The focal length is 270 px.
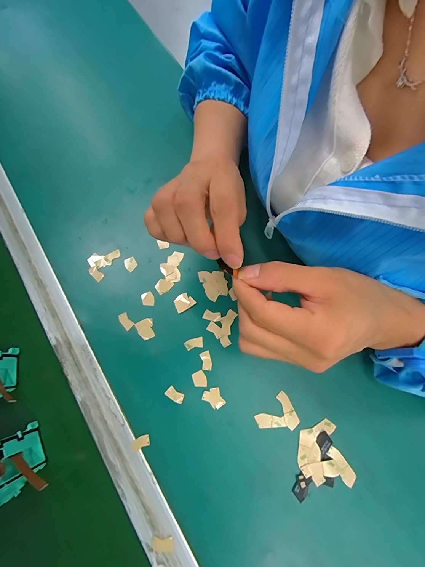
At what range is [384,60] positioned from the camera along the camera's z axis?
16.0 centimetres

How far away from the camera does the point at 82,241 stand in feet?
1.141

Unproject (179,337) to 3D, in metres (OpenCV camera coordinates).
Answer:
(-0.038, 0.062, 0.311)

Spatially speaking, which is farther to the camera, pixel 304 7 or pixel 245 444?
pixel 245 444

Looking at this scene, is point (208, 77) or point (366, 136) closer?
point (366, 136)

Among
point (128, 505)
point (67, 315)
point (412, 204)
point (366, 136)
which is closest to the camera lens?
point (412, 204)

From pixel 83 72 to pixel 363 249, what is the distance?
69.3 centimetres

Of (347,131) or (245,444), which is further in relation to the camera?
(245,444)

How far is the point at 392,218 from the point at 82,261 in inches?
12.61

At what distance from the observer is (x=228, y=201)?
0.588ft

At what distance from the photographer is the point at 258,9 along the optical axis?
0.706 ft

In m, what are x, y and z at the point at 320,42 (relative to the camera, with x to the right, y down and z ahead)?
(0.062, -0.138, 0.155)

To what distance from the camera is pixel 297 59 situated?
0.162 m

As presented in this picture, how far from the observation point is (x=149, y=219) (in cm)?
19.8

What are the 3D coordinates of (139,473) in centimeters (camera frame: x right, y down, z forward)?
(-7.4, 19.2, 27.7)

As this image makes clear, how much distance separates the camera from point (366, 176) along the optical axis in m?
0.161

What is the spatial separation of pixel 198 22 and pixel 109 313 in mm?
331

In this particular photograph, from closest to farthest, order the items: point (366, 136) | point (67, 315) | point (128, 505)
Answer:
point (366, 136) → point (128, 505) → point (67, 315)

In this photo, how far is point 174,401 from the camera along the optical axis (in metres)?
0.290

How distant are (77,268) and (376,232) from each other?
31.3 centimetres

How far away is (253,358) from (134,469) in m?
0.165

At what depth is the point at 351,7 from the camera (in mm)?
145

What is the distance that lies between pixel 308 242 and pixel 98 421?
10.95 inches
